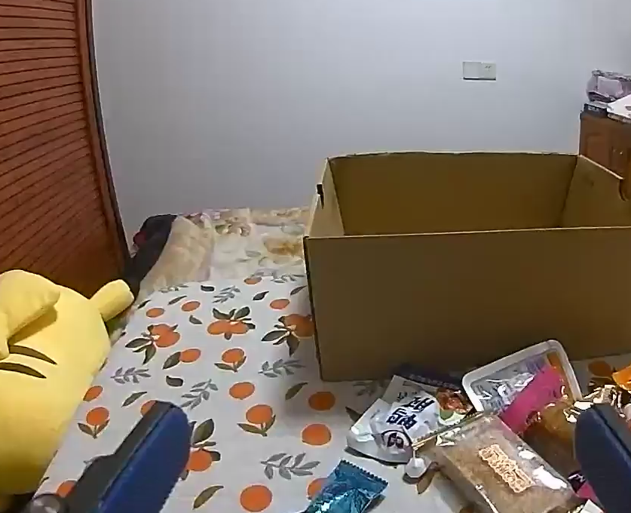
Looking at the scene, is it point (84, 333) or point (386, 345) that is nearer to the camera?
point (386, 345)

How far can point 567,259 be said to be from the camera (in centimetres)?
28.8

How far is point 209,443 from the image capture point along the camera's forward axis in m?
0.300

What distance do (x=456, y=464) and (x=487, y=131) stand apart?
2166 millimetres

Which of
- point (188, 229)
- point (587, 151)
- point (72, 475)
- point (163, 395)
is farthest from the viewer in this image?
point (587, 151)

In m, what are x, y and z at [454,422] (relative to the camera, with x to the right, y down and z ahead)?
(0.088, 0.108, 0.278)

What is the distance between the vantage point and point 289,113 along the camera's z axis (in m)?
2.099

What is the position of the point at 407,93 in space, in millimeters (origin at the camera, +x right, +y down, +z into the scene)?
(415, -769, 2062)

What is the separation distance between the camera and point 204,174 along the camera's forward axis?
2.210 meters

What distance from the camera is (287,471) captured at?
0.897 ft

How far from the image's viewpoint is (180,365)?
38.9 centimetres

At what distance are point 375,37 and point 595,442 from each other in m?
2.148

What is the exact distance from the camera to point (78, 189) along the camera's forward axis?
1.089m

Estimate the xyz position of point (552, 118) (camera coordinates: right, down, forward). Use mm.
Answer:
(1190, -729, 2083)

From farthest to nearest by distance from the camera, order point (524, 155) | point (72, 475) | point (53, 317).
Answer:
point (53, 317) > point (524, 155) > point (72, 475)

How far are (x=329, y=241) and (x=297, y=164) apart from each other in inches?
76.97

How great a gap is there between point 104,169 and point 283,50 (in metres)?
1.118

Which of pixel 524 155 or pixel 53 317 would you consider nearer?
pixel 524 155

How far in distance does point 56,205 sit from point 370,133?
1.527m

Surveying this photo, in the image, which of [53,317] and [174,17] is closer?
[53,317]

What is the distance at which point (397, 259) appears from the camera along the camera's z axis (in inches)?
11.73

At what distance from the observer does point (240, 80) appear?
203.0 cm

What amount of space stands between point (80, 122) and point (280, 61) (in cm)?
114.9
